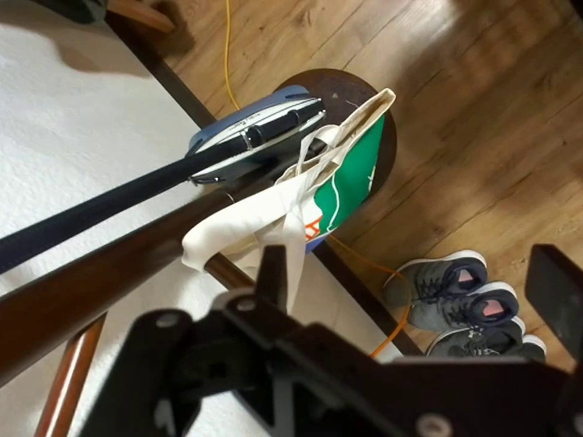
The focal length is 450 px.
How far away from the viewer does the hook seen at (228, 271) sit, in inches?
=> Somewhere near 14.4 in.
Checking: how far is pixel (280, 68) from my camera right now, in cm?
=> That's 126.0 cm.
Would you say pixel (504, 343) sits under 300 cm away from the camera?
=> yes
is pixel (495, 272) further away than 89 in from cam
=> no
